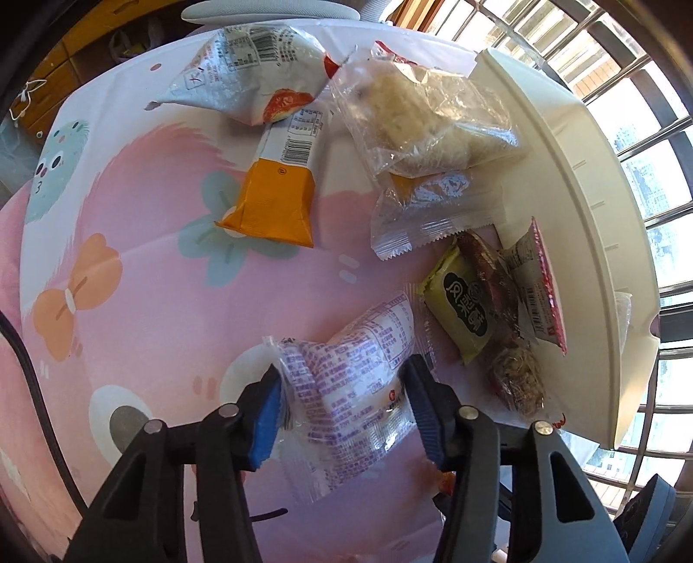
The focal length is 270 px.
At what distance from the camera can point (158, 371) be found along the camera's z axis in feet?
0.40

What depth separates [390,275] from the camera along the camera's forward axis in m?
0.16

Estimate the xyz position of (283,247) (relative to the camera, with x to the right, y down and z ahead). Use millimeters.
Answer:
(-35, -26, 146)

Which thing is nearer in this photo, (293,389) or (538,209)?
(293,389)

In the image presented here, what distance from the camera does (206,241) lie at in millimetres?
137

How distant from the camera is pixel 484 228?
18.1 centimetres

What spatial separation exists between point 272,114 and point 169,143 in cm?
8.6

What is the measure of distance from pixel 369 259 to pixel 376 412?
8.8 cm

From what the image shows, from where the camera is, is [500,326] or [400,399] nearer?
[400,399]

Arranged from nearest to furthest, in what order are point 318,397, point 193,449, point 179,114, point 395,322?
point 193,449, point 318,397, point 395,322, point 179,114

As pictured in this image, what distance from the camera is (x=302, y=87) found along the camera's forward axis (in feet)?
0.33

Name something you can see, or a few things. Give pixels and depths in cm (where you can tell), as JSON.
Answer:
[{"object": "white tray", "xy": [607, 225]}, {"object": "white purple-print packet", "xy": [351, 380], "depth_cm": 10.0}, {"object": "pink cloth", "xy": [143, 268], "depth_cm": 12.6}]

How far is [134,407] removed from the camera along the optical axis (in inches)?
4.43

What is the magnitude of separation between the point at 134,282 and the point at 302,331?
0.11m

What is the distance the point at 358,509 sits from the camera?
0.438 feet

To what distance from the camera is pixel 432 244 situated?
169 millimetres

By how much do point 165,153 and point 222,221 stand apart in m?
0.09

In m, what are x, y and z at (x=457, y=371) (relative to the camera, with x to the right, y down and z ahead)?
(0.075, 0.051, 0.160)
